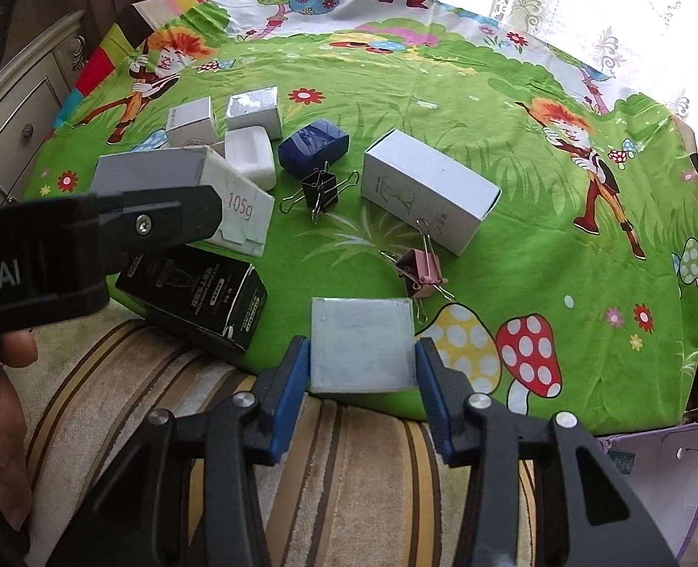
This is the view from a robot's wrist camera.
The spot at column 121, row 141 sits 24 centimetres from the camera.
The distance between the lens and the spot at column 515, row 158 is 24 centimetres.
Along the camera's viewing axis, the spot at column 449, row 44 is 35 centimetres out.
In terms of distance to the camera, between the spot at column 526, row 81 and the spot at column 410, row 444 the larger belongs to the spot at column 526, row 81.
The depth of the spot at column 349, row 93 is 27 centimetres.
Going straight from the spot at column 526, row 81 to the spot at column 229, row 84 covers 42 centimetres.
